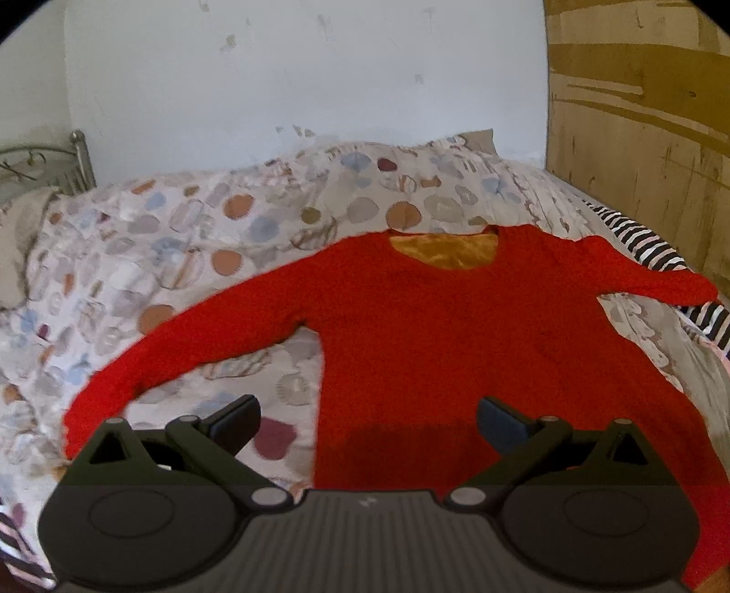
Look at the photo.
Q: the red long-sleeved sweater near (432,329) or the patterned quilt near (183,236) nearer to camera
A: red long-sleeved sweater
Q: The surface at (175,133) — depth (inches)?
A: 48
Q: What depth does the camera see the surface at (555,433) at (inches)?
A: 3
